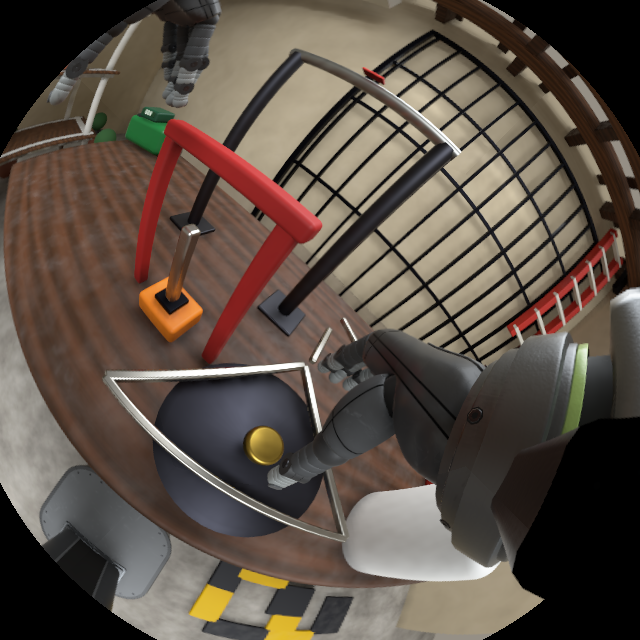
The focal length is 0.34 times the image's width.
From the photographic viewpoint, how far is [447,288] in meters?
1.582

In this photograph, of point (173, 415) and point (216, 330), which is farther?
point (216, 330)

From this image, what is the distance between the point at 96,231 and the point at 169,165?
31.1 centimetres

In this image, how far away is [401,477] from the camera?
1.449 feet

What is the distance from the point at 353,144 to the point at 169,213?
1.479 meters

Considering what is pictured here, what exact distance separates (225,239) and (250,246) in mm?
81

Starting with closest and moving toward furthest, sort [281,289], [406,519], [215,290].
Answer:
[406,519]
[215,290]
[281,289]

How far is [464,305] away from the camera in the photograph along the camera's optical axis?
5.220ft

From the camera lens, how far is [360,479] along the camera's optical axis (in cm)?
37.3

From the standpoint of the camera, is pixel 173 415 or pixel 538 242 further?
pixel 538 242

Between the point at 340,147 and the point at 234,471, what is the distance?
1.871 m

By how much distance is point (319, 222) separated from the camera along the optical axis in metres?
0.176

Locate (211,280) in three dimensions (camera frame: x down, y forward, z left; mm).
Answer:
(-87, 431, 239)

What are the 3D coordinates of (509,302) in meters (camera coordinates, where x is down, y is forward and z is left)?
(-0.145, 1.307, -1.574)

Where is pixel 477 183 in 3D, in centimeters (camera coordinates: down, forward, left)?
(-101.9, 108.1, -117.5)

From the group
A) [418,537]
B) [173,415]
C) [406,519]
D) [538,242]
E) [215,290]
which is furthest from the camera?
[538,242]

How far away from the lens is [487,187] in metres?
1.061

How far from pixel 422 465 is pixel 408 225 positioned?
172.9 centimetres

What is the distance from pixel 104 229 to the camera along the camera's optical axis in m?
0.279

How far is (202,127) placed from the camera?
4.605 ft

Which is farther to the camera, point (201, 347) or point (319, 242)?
point (319, 242)

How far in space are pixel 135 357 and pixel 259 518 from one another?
0.283 metres

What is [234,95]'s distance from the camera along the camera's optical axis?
1159 mm
